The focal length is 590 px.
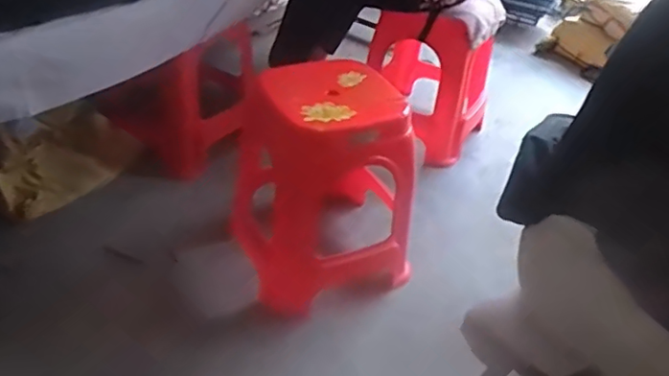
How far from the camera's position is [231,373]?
1153 mm

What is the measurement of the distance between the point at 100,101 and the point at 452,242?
1.059 metres

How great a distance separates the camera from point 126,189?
1.640 meters

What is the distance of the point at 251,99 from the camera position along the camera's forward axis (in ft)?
5.543

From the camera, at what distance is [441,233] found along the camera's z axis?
5.839 feet

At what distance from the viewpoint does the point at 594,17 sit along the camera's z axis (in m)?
2.432

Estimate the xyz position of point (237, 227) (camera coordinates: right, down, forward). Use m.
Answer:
(-0.236, 0.097, 1.435)

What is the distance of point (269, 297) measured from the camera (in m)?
1.389

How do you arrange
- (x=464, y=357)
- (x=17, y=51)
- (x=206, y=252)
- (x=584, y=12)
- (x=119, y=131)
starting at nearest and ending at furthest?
(x=17, y=51) → (x=464, y=357) → (x=206, y=252) → (x=119, y=131) → (x=584, y=12)

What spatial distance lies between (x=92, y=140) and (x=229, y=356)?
0.737 meters

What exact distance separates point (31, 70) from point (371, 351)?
33.78 inches

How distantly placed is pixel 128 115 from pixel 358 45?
103.2 centimetres

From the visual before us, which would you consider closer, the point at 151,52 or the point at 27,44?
the point at 27,44

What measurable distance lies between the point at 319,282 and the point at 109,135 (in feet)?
2.317

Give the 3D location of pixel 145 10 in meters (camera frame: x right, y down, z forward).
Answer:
(-0.383, -0.360, 1.195)

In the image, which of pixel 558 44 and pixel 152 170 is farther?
pixel 558 44

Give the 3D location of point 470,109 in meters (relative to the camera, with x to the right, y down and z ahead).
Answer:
(0.417, -0.240, 1.819)

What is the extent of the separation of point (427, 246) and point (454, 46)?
569mm

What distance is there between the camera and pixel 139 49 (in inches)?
49.50

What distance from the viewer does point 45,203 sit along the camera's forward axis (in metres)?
1.505

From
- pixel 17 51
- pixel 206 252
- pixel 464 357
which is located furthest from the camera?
pixel 206 252

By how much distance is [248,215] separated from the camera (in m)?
1.436

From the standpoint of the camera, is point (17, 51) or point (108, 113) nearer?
point (17, 51)
